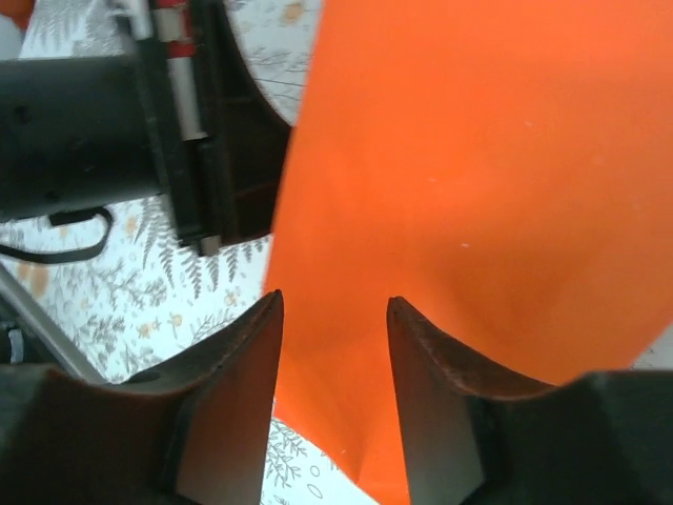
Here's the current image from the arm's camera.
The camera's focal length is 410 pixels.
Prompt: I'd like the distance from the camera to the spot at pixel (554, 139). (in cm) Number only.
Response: 17.0

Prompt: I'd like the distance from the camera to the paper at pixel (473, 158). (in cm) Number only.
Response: 18.1

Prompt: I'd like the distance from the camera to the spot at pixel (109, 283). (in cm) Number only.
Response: 37.6

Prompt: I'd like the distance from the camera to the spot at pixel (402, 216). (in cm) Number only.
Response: 19.1

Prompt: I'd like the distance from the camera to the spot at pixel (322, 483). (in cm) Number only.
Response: 24.3

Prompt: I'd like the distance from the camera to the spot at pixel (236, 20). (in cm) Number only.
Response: 33.0

